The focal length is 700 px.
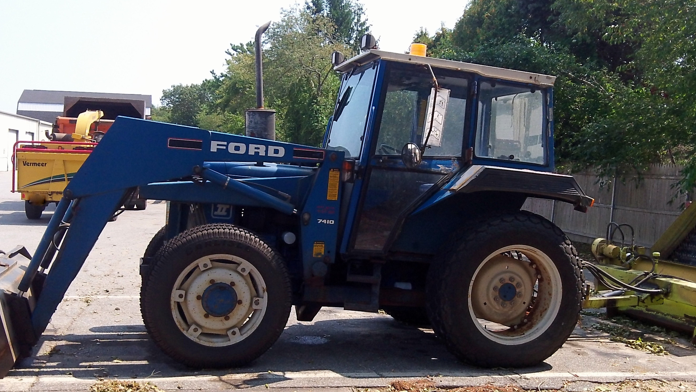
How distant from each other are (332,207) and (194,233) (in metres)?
1.11

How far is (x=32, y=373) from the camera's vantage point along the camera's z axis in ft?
16.4

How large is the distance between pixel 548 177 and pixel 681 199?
7835 mm

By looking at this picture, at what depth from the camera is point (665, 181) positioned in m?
12.6

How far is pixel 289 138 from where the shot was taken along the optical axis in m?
21.0

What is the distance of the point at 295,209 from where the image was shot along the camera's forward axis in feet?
18.4

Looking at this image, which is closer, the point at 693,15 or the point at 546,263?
the point at 546,263

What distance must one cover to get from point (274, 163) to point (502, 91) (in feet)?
6.77

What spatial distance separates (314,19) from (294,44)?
4.25 meters

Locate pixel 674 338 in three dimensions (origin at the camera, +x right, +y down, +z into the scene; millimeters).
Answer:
(3231, 1408, 6842)

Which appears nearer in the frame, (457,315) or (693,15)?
(457,315)

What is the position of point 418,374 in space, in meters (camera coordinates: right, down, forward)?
(0.55, 1.37, 5.37)

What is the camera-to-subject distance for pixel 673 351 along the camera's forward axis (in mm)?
6344

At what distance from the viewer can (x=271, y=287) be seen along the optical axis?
525 cm

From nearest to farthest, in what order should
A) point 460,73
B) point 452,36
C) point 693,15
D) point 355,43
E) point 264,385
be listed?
point 264,385, point 460,73, point 693,15, point 452,36, point 355,43

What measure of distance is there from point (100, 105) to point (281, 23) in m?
10.3

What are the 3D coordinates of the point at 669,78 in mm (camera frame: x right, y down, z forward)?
(4912, -1794, 10575)

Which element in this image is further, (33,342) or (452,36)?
(452,36)

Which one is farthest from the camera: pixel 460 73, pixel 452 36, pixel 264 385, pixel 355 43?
pixel 355 43

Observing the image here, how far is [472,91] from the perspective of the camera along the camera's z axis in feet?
19.3

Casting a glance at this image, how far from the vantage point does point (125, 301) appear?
25.8ft

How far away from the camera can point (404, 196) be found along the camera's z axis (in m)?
5.70

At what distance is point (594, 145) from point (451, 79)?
748 cm
